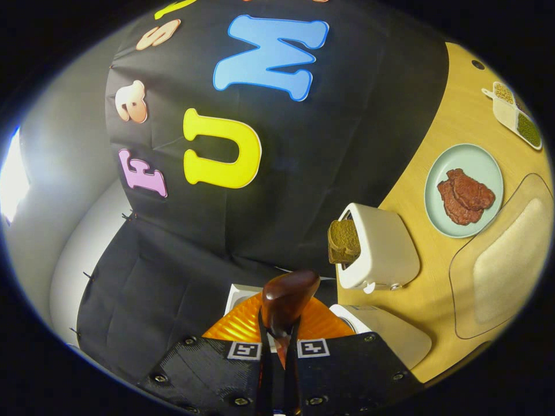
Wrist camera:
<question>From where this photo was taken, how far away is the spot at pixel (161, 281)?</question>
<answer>Close to 33.1 in.</answer>
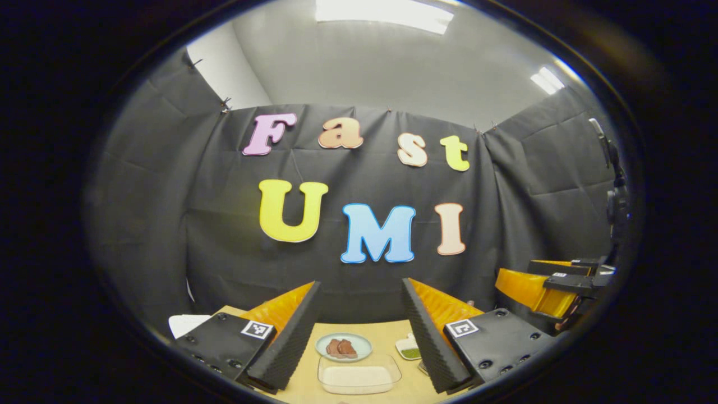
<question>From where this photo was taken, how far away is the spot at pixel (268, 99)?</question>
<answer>Close to 86.5 in.</answer>
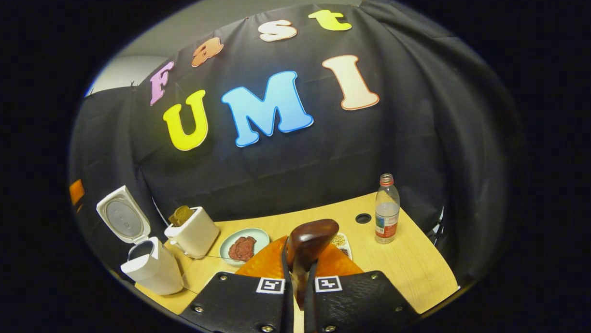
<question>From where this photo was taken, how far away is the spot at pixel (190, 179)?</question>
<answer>Close to 26.3 in.</answer>
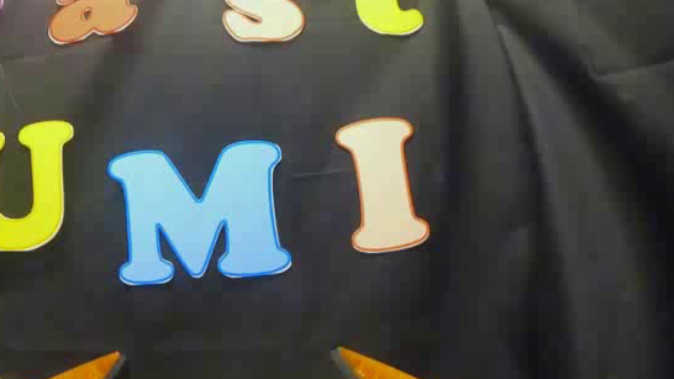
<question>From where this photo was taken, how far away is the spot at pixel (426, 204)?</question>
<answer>Close to 33.1 in.</answer>
